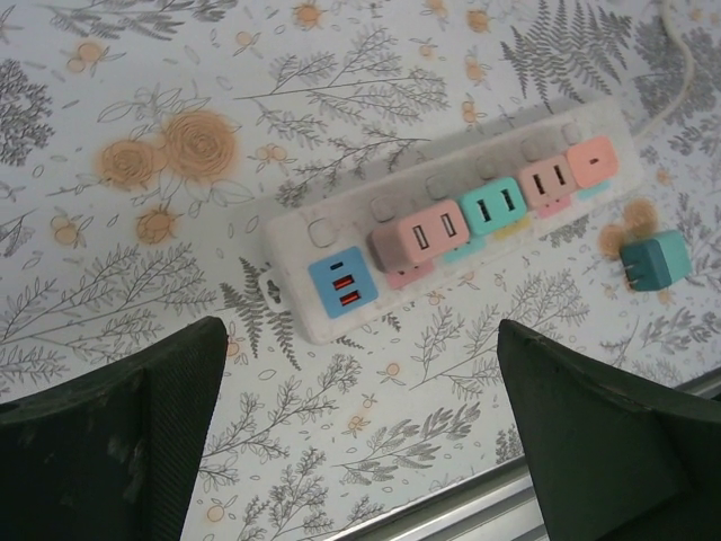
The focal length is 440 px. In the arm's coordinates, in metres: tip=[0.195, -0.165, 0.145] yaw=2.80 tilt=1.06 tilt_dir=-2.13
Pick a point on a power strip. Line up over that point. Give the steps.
Power strip: pixel (321, 231)
Where the gripper would land: (284, 333)
Gap right in the picture ~ 0.013 m
Gap up in the picture ~ 0.058 m
Picture right, in the arm's axes = (cos(yaw), sin(yaw)) = (cos(2.80), sin(2.80)) = (-0.942, 0.335)
Picture up, in the arm's axes = (-sin(yaw), cos(yaw)) = (-0.335, -0.942)
Move = gap right * picture right + gap up * picture up = 0.013 * (-0.942, 0.335) + 0.058 * (-0.335, -0.942) = (-0.032, -0.050) m
New position = tip + move = (0.195, -0.165) + (-0.032, -0.050) = (0.163, -0.215) m
Length of the move = sqrt((-0.032)**2 + (-0.050)**2) = 0.059 m
Lined up before the move (within 0.02 m)? 0.059 >= 0.02, so no
